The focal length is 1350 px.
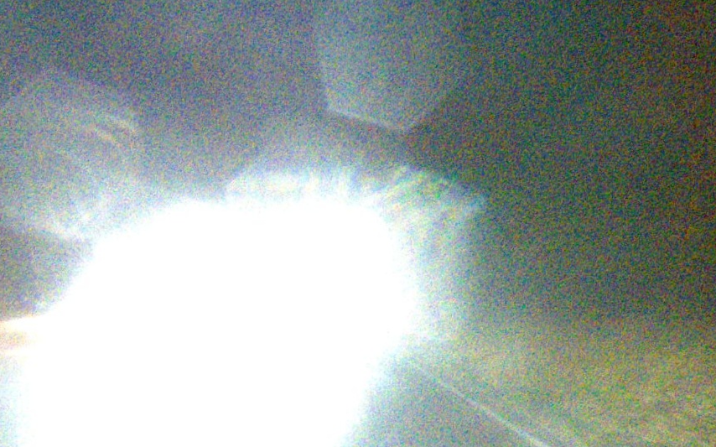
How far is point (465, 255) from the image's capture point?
67.1m

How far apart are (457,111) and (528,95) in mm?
26536

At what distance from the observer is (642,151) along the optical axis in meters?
31.9

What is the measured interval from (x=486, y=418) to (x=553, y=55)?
25308 mm

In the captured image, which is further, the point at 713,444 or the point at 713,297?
the point at 713,297

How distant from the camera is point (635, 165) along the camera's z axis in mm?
32564

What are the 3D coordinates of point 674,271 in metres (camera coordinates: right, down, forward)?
(6.66, 0.95, 28.30)

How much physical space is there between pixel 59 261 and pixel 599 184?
35322mm

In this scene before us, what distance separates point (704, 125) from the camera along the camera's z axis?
76.1ft

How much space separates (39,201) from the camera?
2453 inches

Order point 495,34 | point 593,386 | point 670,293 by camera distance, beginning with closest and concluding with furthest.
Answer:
1. point 593,386
2. point 670,293
3. point 495,34

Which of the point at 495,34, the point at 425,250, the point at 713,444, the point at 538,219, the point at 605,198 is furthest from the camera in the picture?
the point at 425,250

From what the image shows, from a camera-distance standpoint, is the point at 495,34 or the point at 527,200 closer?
the point at 527,200

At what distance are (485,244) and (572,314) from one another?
24530 mm

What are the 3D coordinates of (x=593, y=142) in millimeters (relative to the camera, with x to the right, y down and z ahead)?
(5764, -1880, 33181)

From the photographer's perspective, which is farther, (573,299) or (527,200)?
(527,200)

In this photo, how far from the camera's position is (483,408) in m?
20.3

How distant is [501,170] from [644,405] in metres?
26.3

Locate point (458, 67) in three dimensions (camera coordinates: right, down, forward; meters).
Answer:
(4.91, -7.27, 66.60)

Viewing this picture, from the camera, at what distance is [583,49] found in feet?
129

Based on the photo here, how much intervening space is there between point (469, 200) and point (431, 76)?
9.49 meters

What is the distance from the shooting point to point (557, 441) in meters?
15.3

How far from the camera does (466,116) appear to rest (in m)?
64.4
